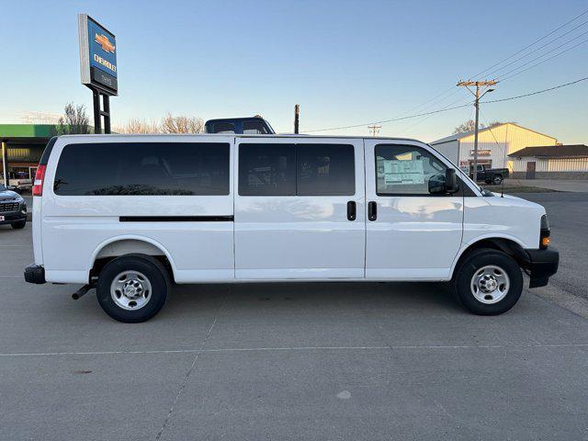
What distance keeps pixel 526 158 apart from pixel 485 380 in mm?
66181

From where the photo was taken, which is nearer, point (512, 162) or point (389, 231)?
point (389, 231)

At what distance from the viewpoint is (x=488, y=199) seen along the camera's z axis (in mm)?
5082

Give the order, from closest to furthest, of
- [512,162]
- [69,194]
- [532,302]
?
1. [69,194]
2. [532,302]
3. [512,162]

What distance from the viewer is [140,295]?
16.5 ft

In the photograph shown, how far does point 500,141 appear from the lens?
6341cm

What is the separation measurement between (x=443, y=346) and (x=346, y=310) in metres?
1.42

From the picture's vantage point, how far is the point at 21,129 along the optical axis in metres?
37.6

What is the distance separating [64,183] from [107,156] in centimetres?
55

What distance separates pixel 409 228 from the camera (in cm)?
504

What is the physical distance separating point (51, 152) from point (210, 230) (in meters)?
1.99

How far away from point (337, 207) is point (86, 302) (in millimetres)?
3699

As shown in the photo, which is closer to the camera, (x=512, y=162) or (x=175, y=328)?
(x=175, y=328)

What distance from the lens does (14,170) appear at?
4497 centimetres

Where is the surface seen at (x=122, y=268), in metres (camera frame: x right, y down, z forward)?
(-1.97, 0.55, 4.89)

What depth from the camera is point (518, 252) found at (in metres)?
5.19

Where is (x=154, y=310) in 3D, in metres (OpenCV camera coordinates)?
(-1.63, 1.06, 4.98)

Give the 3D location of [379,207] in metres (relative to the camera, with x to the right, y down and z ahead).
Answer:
(1.01, -0.16, 4.99)

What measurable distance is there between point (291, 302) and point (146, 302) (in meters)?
1.88

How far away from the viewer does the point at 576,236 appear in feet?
36.6

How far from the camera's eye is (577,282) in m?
6.65

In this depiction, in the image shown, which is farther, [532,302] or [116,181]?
[532,302]

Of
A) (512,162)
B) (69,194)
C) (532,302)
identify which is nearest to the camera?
(69,194)
